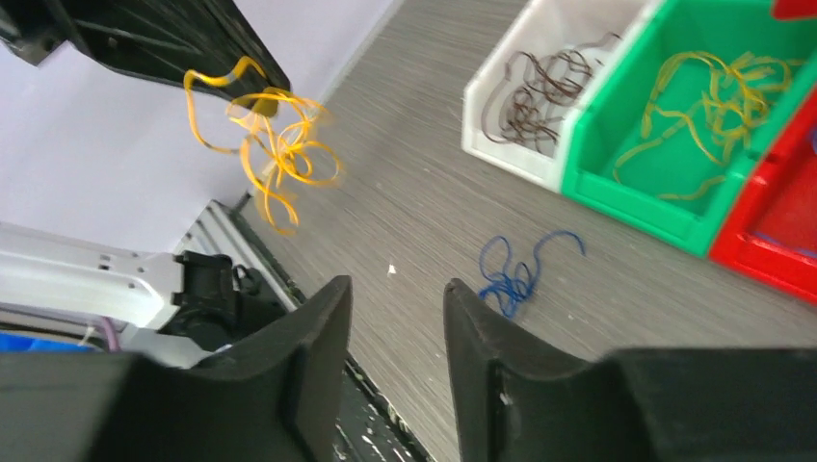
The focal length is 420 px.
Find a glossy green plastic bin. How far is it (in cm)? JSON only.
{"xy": [727, 28], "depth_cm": 32.2}
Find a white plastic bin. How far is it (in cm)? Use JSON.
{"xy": [557, 24], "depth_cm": 43.1}
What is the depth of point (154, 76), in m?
0.181
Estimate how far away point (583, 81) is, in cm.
42.7
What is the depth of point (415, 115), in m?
0.548
